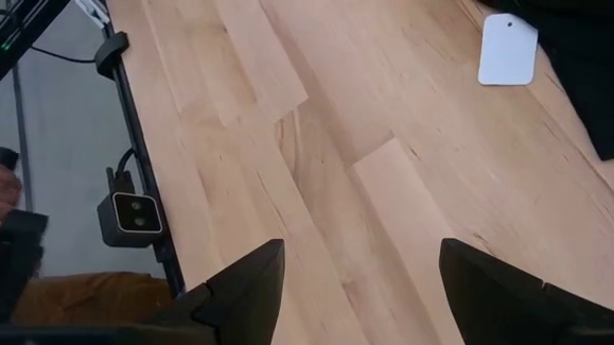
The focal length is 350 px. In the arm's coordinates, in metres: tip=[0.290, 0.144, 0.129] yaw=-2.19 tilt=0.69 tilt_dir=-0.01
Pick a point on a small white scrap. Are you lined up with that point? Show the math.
Small white scrap: at (508, 48)
Going straight down, the gripper lands at: (442, 258)
Offset right in the image ~ 0.055 m
Offset up in the image ~ 0.146 m
Image right, in the arm's axes = (cos(yaw), sin(yaw)) = (cos(-2.19), sin(-2.19)) = (-0.580, -0.814)
Image up, in the arm's axes = (-sin(yaw), cos(yaw)) = (0.814, -0.580)
Move = offset right * image right + offset up * image up = 0.055 * (-0.580, -0.814) + 0.146 * (0.814, -0.580) = (0.087, -0.129) m
New position = tip + move = (0.290, 0.144) + (0.087, -0.129) = (0.377, 0.015) m
Distance to move = sqrt(0.087**2 + (-0.129)**2) = 0.156 m
Lined up (within 0.02 m)? 0.156 >= 0.02, so no
